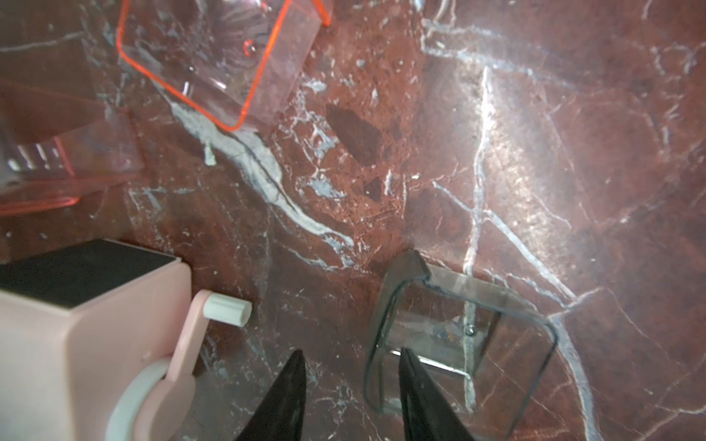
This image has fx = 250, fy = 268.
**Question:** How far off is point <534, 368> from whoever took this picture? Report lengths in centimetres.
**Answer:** 11.3cm

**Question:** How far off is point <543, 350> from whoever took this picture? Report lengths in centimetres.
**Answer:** 11.1cm

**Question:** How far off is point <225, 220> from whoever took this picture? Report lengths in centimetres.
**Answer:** 12.2cm

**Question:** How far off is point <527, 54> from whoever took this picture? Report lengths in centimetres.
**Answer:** 9.1cm

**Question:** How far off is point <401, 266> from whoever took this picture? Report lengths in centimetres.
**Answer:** 11.1cm

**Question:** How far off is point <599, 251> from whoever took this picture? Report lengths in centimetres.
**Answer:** 10.0cm

